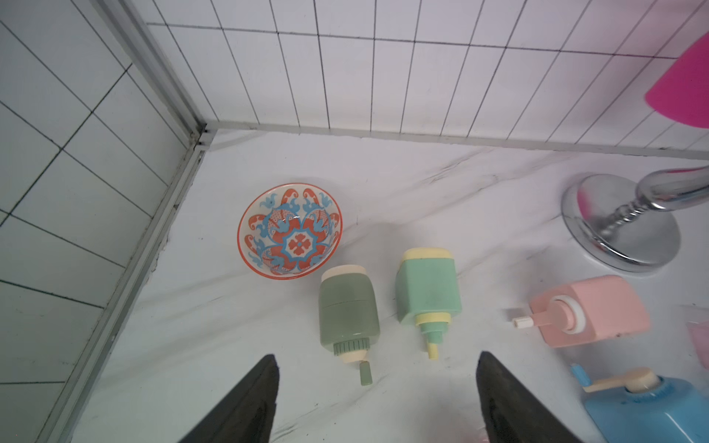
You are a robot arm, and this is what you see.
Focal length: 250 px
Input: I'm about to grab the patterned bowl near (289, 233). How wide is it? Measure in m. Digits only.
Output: 0.119
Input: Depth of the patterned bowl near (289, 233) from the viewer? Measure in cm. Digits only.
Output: 33.4
